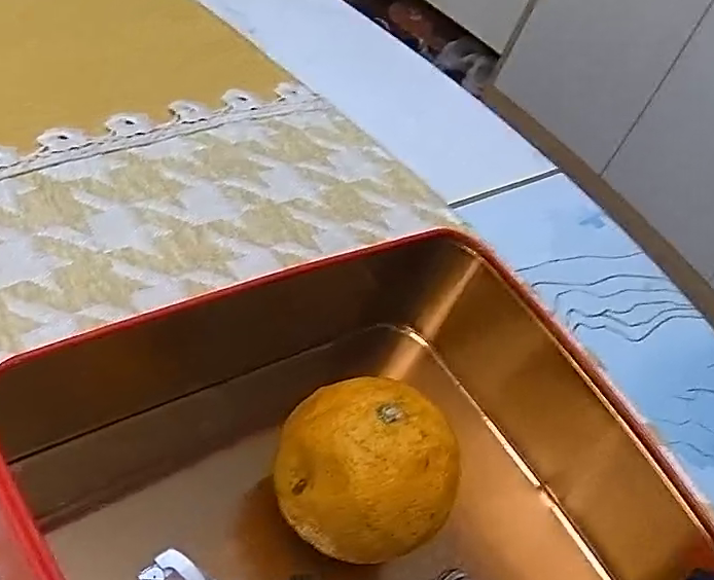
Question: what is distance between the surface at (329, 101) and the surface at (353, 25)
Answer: Approximately 5.0in.

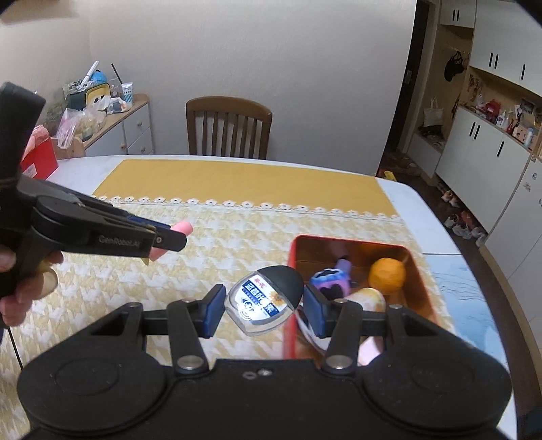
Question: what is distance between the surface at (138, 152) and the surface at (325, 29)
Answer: Approximately 41.7in.

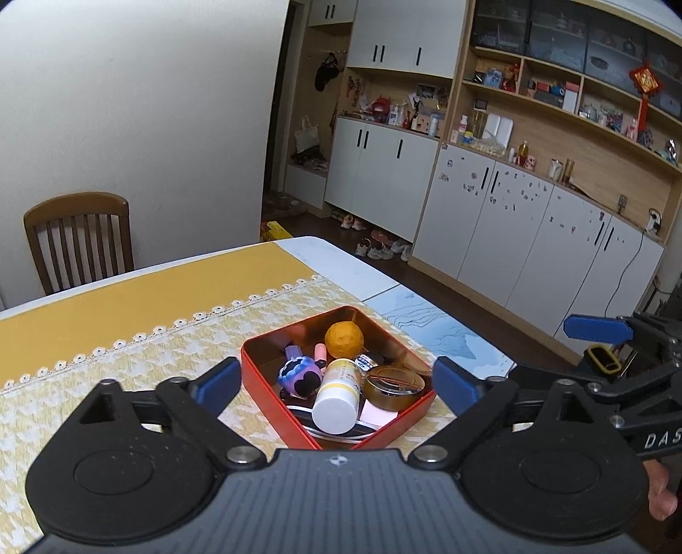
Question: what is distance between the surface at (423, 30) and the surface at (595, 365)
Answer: Approximately 94.8in.

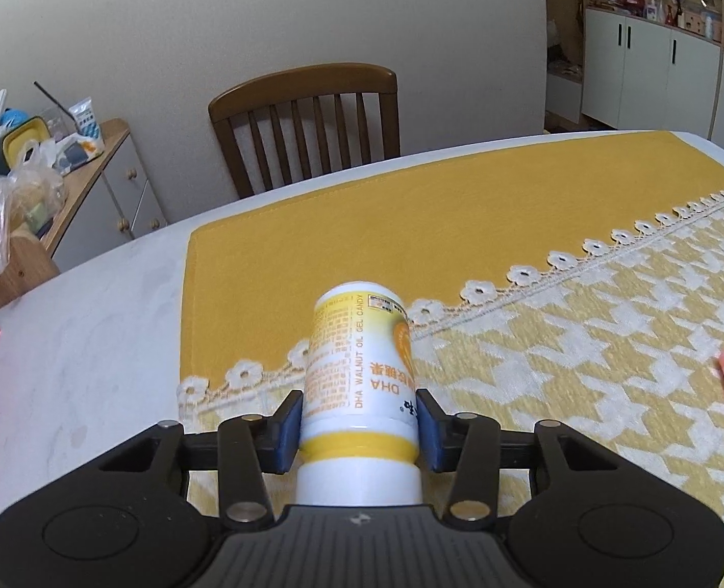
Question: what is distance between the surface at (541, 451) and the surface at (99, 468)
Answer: Approximately 4.1in.

